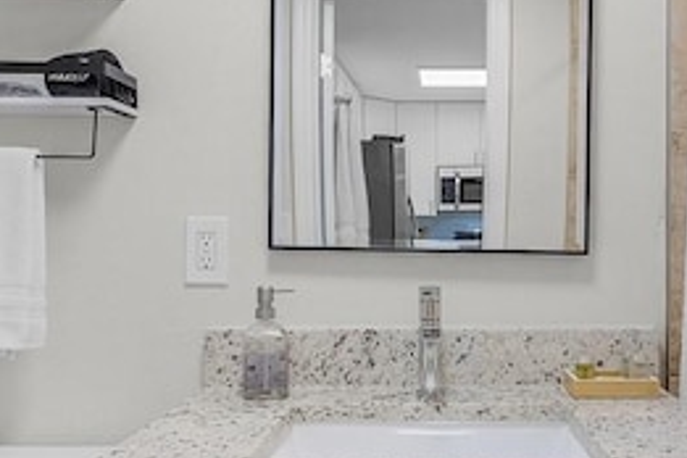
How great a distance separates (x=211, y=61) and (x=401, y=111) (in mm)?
360

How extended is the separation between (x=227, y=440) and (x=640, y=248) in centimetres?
85

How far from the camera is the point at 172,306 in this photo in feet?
6.09

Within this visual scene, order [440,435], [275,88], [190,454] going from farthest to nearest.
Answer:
[275,88] > [440,435] > [190,454]

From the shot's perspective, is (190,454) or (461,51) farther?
(461,51)

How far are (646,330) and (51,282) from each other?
1091mm

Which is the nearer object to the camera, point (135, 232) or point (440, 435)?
point (440, 435)

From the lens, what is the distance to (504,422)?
1574mm

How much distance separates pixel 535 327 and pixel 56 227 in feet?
2.94

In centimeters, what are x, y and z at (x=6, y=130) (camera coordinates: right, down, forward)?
(-61, -18, 188)

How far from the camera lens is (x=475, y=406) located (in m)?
1.62

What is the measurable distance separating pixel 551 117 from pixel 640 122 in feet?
0.55

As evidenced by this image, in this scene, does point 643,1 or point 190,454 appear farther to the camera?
point 643,1

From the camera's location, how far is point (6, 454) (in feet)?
5.83

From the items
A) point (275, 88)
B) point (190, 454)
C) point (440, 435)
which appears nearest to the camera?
point (190, 454)

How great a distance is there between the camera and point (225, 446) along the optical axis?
1.35 metres

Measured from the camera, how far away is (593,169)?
179 centimetres

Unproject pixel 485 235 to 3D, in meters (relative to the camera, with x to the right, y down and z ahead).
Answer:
(0.26, 0.01, 1.80)

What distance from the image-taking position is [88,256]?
187cm

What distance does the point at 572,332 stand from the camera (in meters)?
1.78

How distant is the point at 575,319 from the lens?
1.80 meters

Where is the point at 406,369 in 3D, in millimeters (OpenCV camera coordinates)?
(116, 256, 1797)

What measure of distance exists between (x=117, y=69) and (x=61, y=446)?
69 centimetres
